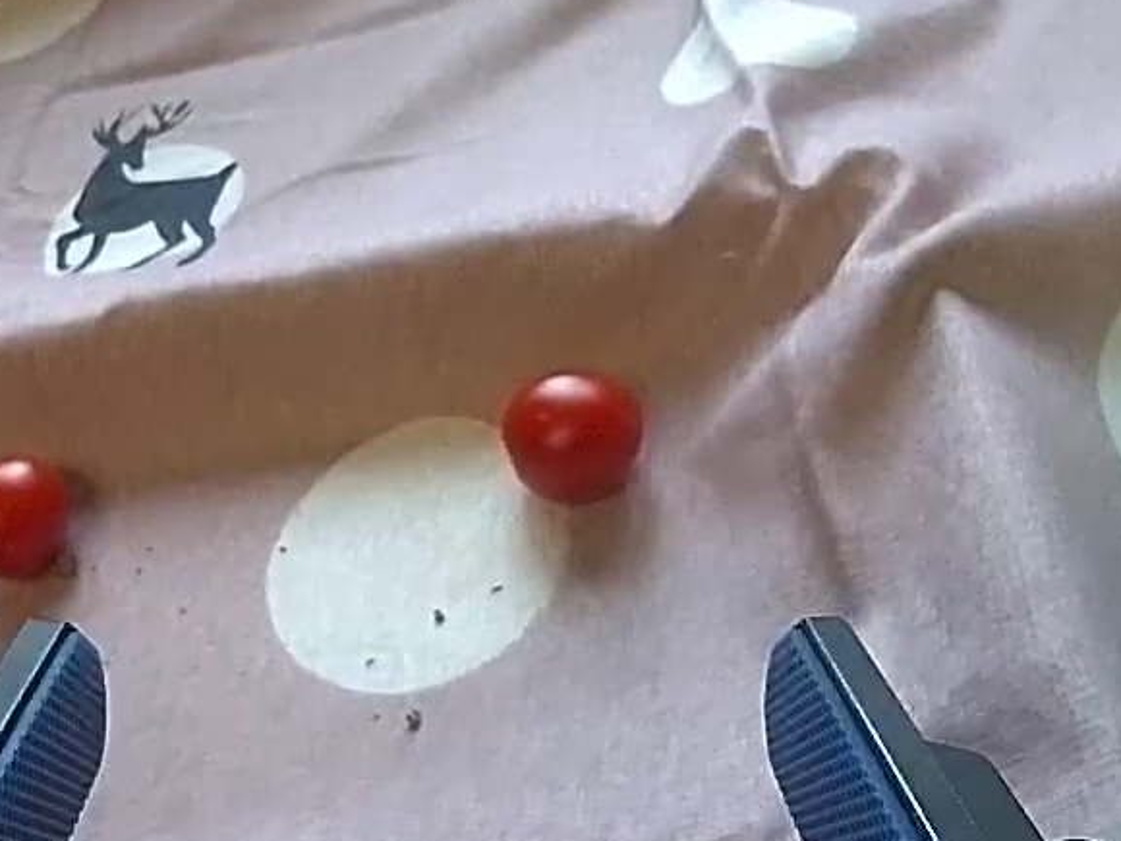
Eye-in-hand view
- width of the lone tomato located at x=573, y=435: 2.9 cm
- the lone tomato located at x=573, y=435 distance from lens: 24.3 cm
